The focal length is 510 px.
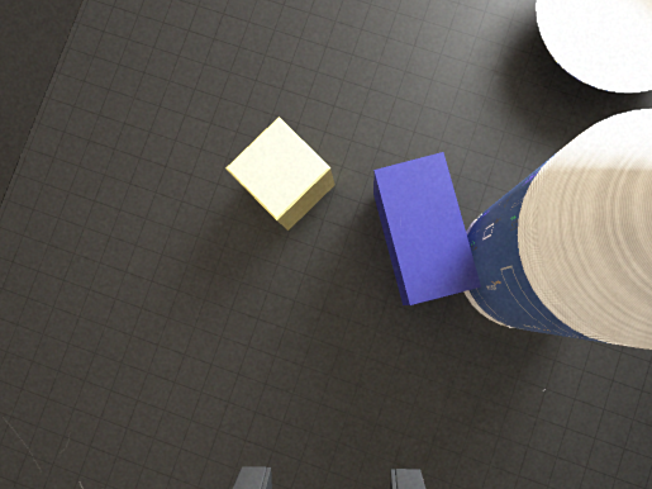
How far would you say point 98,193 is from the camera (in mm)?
291

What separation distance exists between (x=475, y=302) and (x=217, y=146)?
16.3 centimetres

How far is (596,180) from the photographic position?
126 mm

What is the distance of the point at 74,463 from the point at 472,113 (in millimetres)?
285

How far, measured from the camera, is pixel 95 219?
0.948 ft

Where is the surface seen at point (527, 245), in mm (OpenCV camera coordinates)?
(60, 0, 150)

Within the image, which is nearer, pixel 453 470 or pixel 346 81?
pixel 453 470

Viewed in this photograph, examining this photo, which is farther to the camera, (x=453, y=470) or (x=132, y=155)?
(x=132, y=155)

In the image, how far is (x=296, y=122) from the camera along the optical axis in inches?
11.26

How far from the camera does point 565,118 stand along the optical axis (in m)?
0.27

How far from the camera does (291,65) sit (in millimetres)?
290

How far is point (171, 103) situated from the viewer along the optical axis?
29.3cm

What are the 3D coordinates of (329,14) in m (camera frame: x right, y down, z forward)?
(0.002, -0.129, 0.292)

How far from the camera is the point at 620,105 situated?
27.2 centimetres

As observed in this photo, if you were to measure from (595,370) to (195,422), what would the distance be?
21.2 cm

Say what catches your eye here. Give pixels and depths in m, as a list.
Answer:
- block (424, 229): 0.225 m
- bottle (627, 236): 0.117 m
- bowl (626, 19): 0.273 m
- cube (282, 174): 0.246 m

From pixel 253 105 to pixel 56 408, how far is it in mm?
196
